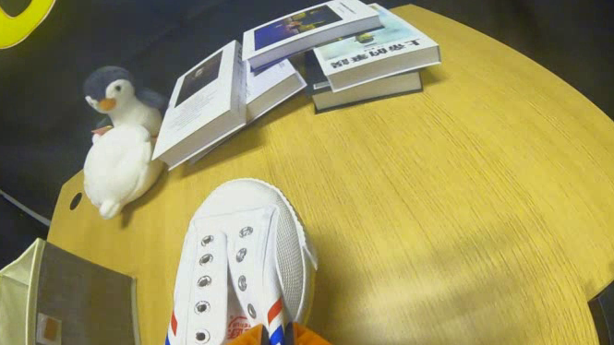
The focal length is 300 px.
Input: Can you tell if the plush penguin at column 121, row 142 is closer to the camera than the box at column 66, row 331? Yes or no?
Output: No.
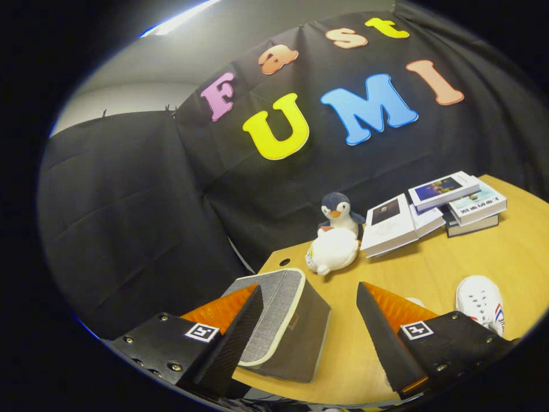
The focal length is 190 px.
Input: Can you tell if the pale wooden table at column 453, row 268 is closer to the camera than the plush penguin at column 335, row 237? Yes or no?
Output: Yes.
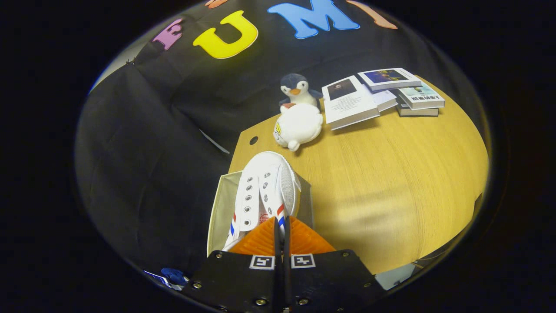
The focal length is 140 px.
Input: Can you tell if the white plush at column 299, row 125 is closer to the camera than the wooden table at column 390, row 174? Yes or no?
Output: No.
